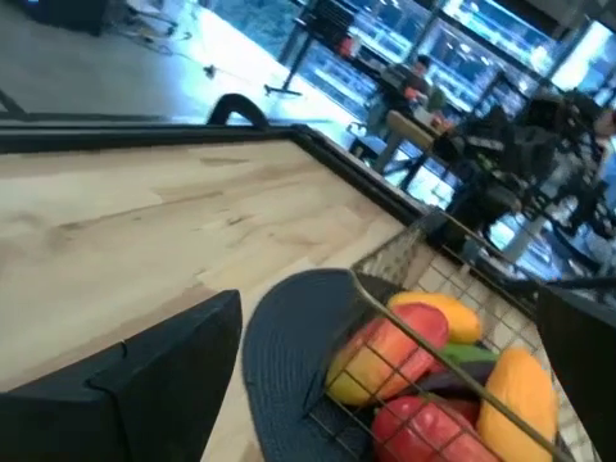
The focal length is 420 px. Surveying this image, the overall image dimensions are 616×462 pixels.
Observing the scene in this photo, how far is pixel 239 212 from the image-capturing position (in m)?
0.510

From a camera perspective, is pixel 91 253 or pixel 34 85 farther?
pixel 34 85

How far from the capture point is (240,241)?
460 millimetres

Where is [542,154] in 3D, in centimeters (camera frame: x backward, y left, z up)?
(-52.7, -31.4, 10.3)

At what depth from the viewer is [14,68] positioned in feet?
7.772

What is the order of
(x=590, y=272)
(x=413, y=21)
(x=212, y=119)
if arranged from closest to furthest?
(x=212, y=119) < (x=590, y=272) < (x=413, y=21)

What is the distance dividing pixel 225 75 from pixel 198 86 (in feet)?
2.130

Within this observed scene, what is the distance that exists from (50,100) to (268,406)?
248.1 centimetres

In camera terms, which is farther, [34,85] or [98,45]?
[98,45]

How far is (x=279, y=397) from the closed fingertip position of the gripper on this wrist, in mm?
236

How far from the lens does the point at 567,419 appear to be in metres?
0.488

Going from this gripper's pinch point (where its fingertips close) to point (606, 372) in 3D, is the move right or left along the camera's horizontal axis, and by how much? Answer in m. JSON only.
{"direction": "right", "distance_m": 0.037}

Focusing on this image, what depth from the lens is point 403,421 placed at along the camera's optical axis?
0.292m

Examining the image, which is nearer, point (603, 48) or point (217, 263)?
point (217, 263)

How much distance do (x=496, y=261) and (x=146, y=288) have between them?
65.5 cm

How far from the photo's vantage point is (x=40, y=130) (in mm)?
418

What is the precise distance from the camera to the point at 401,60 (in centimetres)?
407.3

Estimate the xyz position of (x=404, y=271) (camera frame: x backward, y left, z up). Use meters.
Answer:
(-0.601, -0.143, -0.060)

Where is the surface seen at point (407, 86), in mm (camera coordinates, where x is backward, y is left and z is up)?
(-3655, -894, 1293)

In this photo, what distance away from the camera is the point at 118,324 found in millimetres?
303

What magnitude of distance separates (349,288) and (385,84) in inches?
138.79

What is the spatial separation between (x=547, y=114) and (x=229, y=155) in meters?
0.458

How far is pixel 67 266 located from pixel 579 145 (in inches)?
23.90

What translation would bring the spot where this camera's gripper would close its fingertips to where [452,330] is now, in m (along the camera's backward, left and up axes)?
(-0.322, -0.133, -0.086)

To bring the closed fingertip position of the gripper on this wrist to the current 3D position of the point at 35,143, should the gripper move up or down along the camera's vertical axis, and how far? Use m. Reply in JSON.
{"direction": "up", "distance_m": 0.101}

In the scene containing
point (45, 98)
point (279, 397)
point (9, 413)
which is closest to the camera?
point (9, 413)

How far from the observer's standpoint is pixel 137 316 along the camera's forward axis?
0.316 metres
